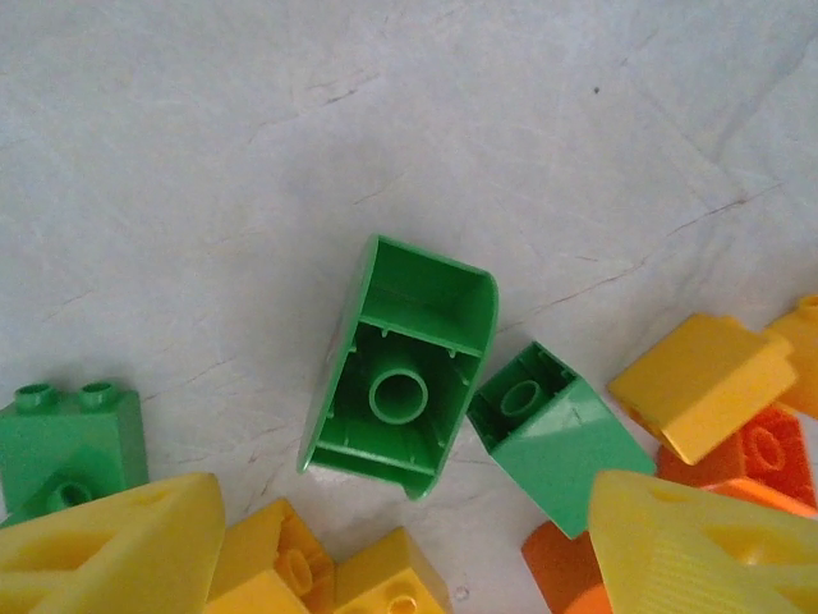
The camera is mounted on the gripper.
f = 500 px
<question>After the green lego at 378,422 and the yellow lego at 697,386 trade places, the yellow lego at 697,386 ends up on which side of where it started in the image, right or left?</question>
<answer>left</answer>
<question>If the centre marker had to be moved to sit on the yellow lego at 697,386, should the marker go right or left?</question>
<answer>right</answer>
